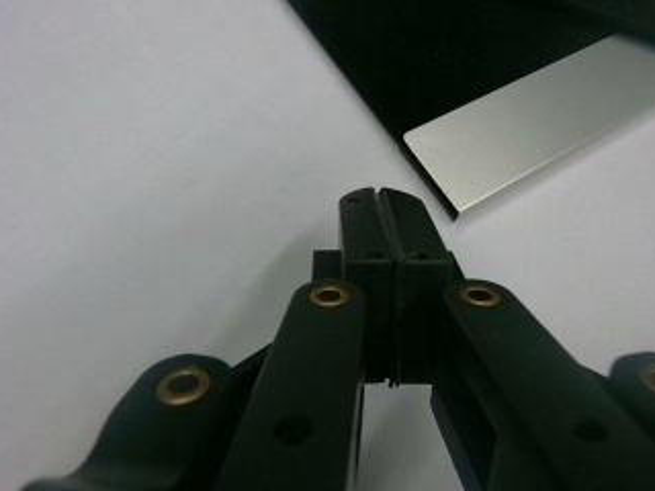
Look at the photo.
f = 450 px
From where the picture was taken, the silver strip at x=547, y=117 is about 0.144 meters away.
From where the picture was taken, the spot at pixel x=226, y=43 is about 0.149 meters away.
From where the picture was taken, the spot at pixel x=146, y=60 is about 0.144 meters away.
